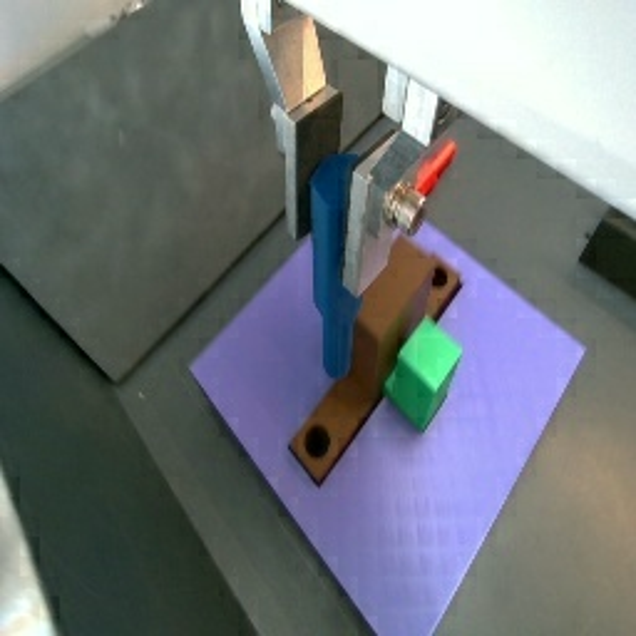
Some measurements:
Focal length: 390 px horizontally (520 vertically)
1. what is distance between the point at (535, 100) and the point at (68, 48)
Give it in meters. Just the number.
0.850
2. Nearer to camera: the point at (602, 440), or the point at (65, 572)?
point at (65, 572)
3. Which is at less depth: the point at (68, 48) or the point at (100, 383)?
point at (100, 383)
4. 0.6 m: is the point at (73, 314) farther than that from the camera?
no
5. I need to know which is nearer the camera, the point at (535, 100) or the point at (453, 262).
point at (535, 100)
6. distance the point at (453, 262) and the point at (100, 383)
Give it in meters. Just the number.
0.342
